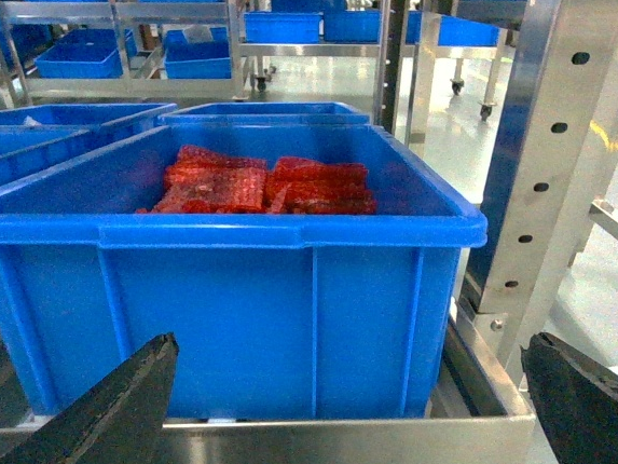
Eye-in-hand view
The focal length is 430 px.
Report the depth value at pixel x=606, y=81. (Unit: inches)
13.7 inches.

hey which is further back, pixel x=216, y=134 or the perforated steel post at x=538, y=175
Pixel x=216, y=134.

distance camera pixel x=382, y=410
(Unit: inches)
12.9 inches.

Can you tell how far pixel x=223, y=391 is from the camera? (Unit: inches)
12.4 inches.

Can you tell how far pixel x=300, y=385 is from the camera? (Unit: inches)
12.3 inches.

